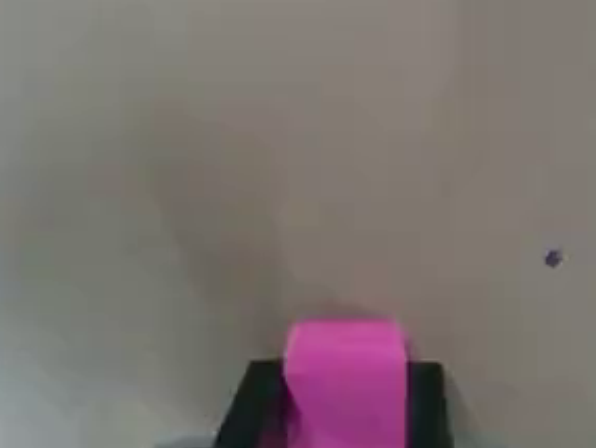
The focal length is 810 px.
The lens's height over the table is 155 mm.
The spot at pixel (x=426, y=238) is 0 mm above the table.
